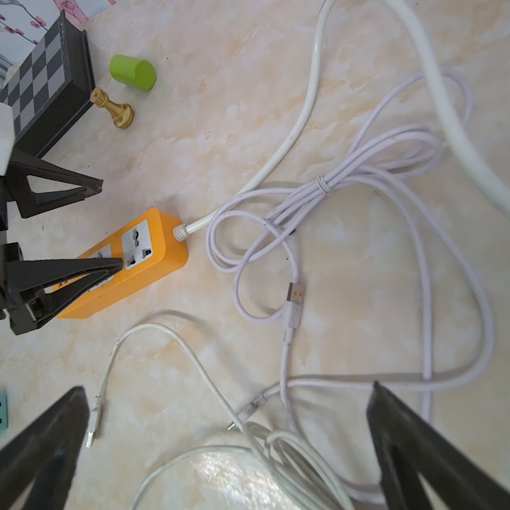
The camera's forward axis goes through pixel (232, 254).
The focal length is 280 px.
What are the coordinates, in millimetres, of the orange power strip in a camera-centered frame with axes x right, y down, z forward?
(-82, 9, 248)
In the camera frame (x right, y down, z forward), what are the coordinates of the green cylinder if the origin is placed at the point where the gripper's fingertips meet? Use millimetres.
(-107, -232, 227)
Quick one: the gold pawn relative to the gripper fingertips, in millimetres, axes x right, y down, z forward?
(-133, -199, 239)
